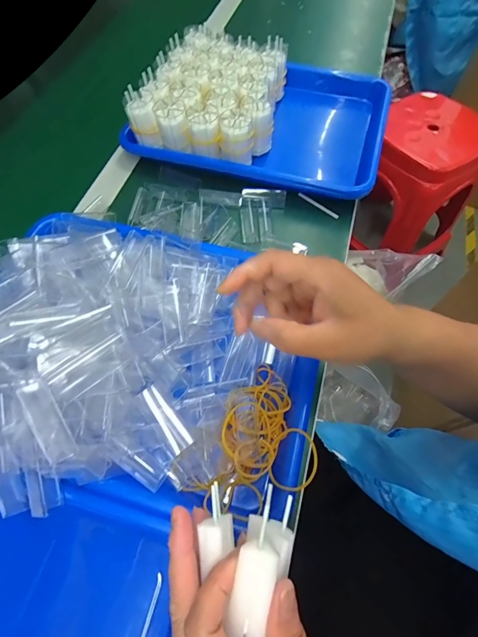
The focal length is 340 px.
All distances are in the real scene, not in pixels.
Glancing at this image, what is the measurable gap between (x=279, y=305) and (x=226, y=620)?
185 millimetres

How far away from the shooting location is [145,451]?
0.26 m

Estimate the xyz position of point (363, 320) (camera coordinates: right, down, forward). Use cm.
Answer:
(7.9, 0.1, 21.8)

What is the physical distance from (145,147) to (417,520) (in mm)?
483

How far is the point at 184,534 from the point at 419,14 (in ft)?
5.71

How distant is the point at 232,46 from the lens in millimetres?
480

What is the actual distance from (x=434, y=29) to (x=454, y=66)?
0.490ft

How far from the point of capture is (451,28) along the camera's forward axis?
125.6 cm

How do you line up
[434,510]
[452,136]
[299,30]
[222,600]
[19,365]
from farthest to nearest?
[299,30]
[452,136]
[19,365]
[434,510]
[222,600]

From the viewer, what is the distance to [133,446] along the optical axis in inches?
10.12

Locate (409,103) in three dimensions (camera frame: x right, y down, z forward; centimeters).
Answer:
(48.2, -61.0, 97.0)

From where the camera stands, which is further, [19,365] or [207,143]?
[207,143]

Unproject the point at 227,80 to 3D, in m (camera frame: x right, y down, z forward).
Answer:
(-0.015, -0.302, 0.436)

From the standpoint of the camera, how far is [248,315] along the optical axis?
0.24 metres

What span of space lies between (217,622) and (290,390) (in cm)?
17.9

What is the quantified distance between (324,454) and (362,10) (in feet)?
3.78

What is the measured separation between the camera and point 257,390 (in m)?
0.32

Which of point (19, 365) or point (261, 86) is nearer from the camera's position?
point (19, 365)

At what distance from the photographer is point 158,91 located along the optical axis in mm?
432

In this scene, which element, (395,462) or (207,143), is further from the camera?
(207,143)

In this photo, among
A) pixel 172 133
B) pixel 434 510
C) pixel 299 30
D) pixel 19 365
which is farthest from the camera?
pixel 299 30

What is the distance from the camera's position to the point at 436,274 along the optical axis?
133.3 centimetres

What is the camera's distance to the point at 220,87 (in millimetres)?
427
